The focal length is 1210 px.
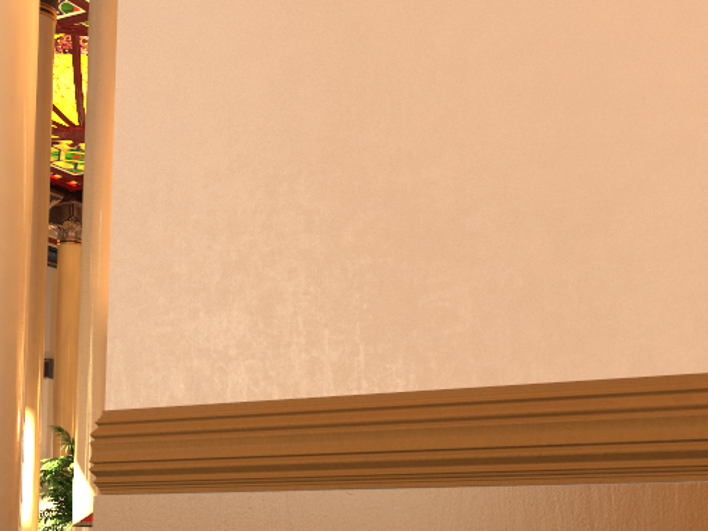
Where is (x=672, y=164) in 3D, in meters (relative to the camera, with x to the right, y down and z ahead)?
(0.60, -0.19, 2.34)

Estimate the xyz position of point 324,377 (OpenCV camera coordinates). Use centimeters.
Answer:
(-6, 24, 263)

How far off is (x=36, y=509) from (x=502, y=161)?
25.9 ft

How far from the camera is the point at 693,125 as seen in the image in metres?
2.34

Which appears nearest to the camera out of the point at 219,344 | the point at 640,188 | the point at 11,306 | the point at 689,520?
the point at 689,520

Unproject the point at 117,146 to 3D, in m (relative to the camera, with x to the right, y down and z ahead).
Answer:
(-0.57, -0.27, 3.06)

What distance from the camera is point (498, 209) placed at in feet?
8.23

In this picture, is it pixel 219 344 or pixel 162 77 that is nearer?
pixel 219 344

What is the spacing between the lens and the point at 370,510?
8.14 feet

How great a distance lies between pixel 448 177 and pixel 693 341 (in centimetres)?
64

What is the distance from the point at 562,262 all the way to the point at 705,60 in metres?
0.45

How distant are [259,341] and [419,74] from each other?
2.17ft

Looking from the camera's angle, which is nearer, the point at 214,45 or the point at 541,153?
the point at 541,153

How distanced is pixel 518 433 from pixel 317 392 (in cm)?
49

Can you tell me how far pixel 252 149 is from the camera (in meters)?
2.85

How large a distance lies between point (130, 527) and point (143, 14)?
4.02 ft

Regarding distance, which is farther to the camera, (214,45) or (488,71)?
(214,45)

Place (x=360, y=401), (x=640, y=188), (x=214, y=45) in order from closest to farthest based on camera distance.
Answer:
(x=640, y=188), (x=360, y=401), (x=214, y=45)

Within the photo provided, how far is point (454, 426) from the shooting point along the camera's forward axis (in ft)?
7.94

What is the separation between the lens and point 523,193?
2487 mm

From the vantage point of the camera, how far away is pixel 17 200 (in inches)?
210

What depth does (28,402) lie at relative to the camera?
9687 millimetres

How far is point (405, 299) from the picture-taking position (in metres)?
2.57
